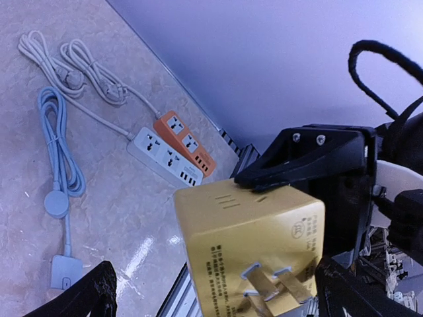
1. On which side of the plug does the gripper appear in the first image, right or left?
right
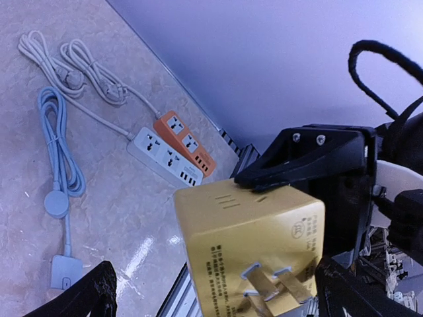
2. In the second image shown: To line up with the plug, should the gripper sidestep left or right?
left
